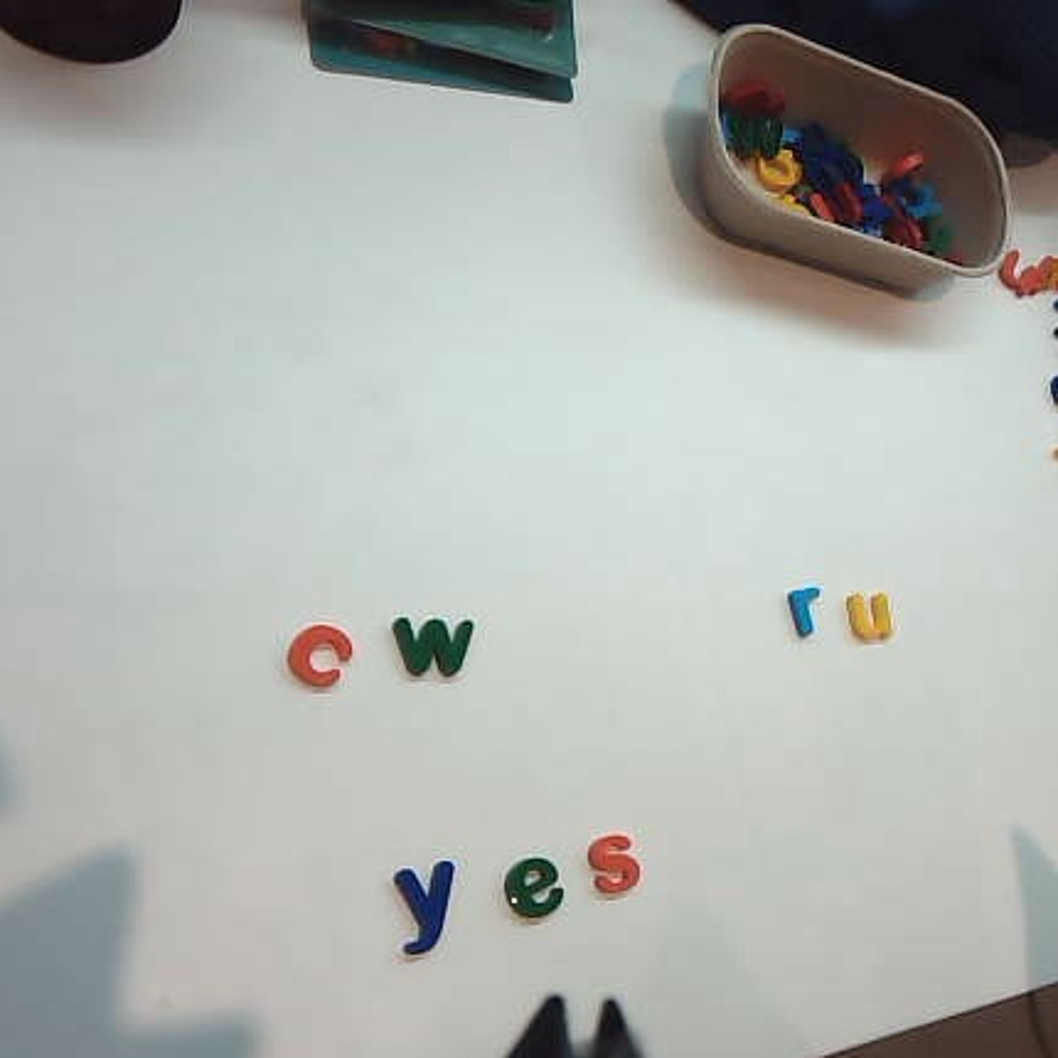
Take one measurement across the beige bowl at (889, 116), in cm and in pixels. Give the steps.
True size ≈ 11.4 cm
Opposite edges: (820, 264), (887, 73)
Size in pixels = √((887 − 820)² + (264 − 73)²) = 202 px
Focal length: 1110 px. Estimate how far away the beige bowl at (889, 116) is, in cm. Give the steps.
Distance from the camera = focal length × true size / size in pixels = 1110 × 11.4 / 202 = 62.6 cm
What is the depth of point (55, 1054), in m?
0.374
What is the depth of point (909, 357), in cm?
63.7
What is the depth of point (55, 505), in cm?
42.0
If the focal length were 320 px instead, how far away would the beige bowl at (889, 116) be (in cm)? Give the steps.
Distance from the camera = focal length × true size / size in pixels = 320 × 11.4 / 202 = 18.1 cm
